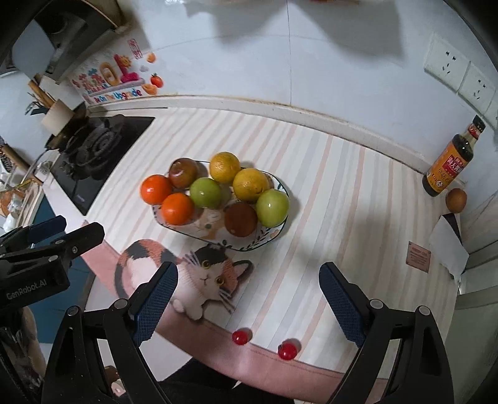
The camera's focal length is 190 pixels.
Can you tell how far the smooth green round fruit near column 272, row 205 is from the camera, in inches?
11.3 inches.

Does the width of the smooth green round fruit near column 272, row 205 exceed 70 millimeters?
No.

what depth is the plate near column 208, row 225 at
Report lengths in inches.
13.9 inches.

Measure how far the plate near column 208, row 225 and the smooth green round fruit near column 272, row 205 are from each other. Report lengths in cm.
13.2 centimeters.

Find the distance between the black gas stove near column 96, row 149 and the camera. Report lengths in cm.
52.7 centimeters.

